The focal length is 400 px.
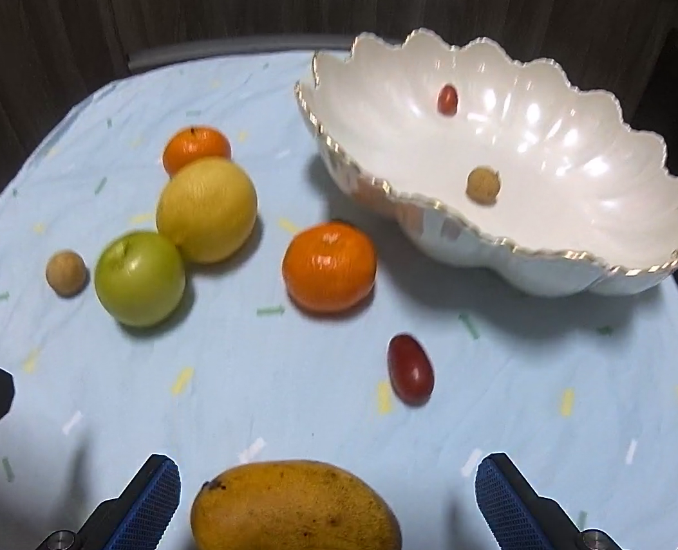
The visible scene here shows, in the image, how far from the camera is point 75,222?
241mm

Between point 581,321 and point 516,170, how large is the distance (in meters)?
0.135

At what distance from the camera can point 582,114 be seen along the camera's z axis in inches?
11.43

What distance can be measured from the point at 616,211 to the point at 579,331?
0.124 meters

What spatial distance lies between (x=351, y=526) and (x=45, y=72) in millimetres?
976

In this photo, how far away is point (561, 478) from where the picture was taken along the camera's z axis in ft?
0.484

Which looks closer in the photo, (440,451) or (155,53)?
(440,451)

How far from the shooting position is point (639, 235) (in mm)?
221

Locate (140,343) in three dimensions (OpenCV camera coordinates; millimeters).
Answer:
(-103, 32, 186)

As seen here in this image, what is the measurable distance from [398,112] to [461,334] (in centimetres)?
20.3

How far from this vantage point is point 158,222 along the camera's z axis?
0.195 meters

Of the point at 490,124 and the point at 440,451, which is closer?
the point at 440,451

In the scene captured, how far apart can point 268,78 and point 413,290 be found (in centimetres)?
29.4

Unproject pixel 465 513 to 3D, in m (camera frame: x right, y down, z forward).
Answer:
(0.055, 0.098, 0.139)

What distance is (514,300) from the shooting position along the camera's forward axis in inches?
8.29

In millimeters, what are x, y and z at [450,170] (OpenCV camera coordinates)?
(80, -78, 275)

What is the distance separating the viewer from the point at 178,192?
0.621 ft

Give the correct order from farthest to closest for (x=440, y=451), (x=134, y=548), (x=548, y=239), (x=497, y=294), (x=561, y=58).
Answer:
(x=561, y=58), (x=548, y=239), (x=497, y=294), (x=440, y=451), (x=134, y=548)

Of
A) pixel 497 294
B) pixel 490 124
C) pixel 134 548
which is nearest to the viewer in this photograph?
pixel 134 548

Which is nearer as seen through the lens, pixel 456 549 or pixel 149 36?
pixel 456 549

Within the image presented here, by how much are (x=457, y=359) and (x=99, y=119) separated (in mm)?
396

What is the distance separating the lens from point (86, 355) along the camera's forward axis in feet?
0.586

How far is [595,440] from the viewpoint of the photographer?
0.520 ft
